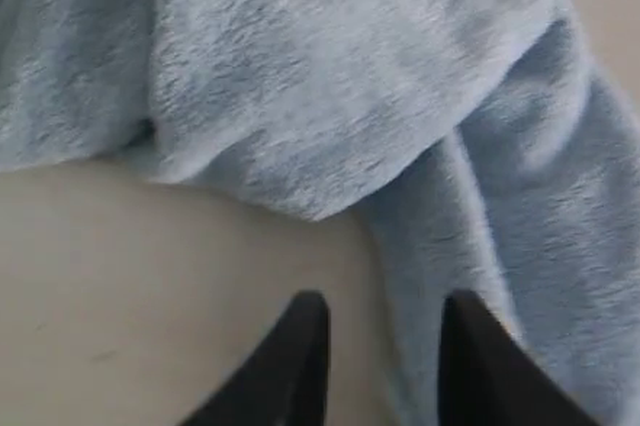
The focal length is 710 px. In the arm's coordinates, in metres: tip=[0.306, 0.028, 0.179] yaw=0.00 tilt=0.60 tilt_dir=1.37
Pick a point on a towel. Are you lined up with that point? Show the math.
Towel: at (502, 167)
Spot straight below the gripper: (321, 326)
Gap right in the image ≈ 0.069 m
Gap up in the image ≈ 0.064 m
Image right, in the arm's axes = (cos(yaw), sin(yaw)) = (cos(0.00), sin(0.00)) = (1.000, 0.000)
Image up, in the arm's axes = (-sin(yaw), cos(yaw)) = (0.000, 1.000)
Move = gap right × image right + gap up × image up = 0.069 × (1.000, 0.000) + 0.064 × (0.000, 1.000) = (0.069, 0.064) m
Goal = tip + move = (0.306, 0.028) + (0.069, 0.064) = (0.375, 0.092) m
Length of the move = √(0.069² + 0.064²) = 0.094 m
Lined up (within 0.02 m)? 0.094 ≥ 0.02, so no
